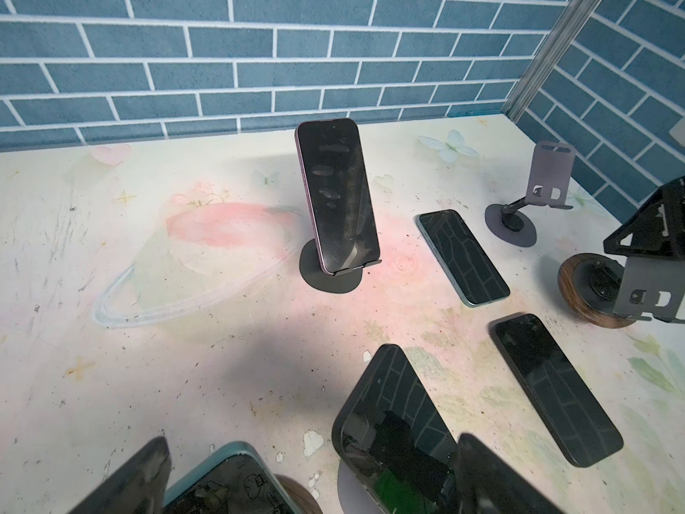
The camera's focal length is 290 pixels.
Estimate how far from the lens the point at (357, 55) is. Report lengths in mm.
Around 525 mm
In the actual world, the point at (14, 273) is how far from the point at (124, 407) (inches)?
Around 8.0 in
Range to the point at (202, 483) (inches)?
Around 4.4 in
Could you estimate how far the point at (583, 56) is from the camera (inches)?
Around 25.7 in
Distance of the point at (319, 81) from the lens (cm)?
Around 52.9 cm
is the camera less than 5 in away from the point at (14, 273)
No
